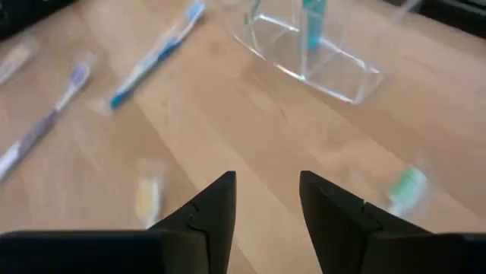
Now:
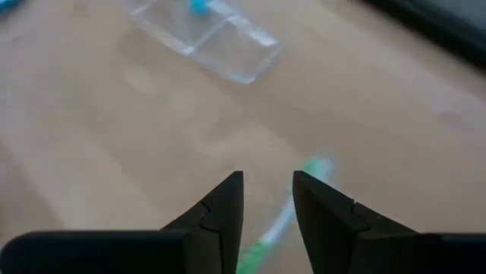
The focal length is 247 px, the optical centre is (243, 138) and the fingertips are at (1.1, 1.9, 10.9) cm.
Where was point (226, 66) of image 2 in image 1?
[336, 90]
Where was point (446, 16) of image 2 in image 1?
out of view
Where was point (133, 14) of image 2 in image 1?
[255, 51]
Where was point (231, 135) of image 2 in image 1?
[343, 146]
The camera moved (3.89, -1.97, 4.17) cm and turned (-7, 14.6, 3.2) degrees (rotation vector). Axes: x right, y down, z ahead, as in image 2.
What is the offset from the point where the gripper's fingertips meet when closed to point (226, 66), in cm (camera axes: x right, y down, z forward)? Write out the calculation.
Match in image 1: (336, 90)
Lens distortion: small
Without the rotation = (336, 90) rotated by (7, -14.6, -3.2) degrees = (267, 58)
Parallax in x = 267 - 226 = 41 px
Pixels from centre = 267 - 243 = 24 px
Depth = (focal length * move right - pixels from centre * move ahead) / parallax = (247 * 3.89 - 24 * 4.17) / 41 = (960.83 - 100.08) / 41 = 860.75 / 41 = 21.0 cm
Right of the camera = (x - centre x) * depth / focal length = (226 - 243) * 21.0 / 247 = -1.4 cm
Down from the camera = (y - centre y) * depth / focal length = (66 - 138) * 21.0 / 247 = -6.1 cm
From the fingertips = (right, down, depth) - fingertips = (-1.4, -6.1, 21.0) - (1.1, 1.9, 10.9) = (-2.5, -8.0, 10.1) cm
Would the fingertips close on that exact spot? no
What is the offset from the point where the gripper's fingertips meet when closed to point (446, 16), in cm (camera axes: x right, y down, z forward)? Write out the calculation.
Match in image 1: out of view, so can't triangulate
Depth by eye: about 20.2 cm
Right of the camera: about 16.8 cm
Down from the camera: about -10.1 cm
From the fingertips = (right, down, depth) - fingertips = (16.8, -10.1, 20.2) - (1.1, 1.9, 10.9) = (15.7, -12.0, 9.3) cm
Would the fingertips close on that exact spot? no
